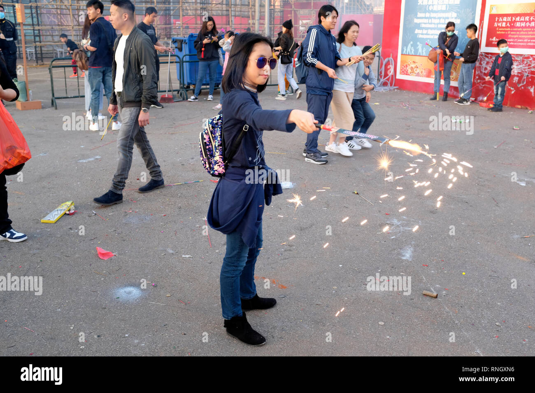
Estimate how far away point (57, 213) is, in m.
5.082
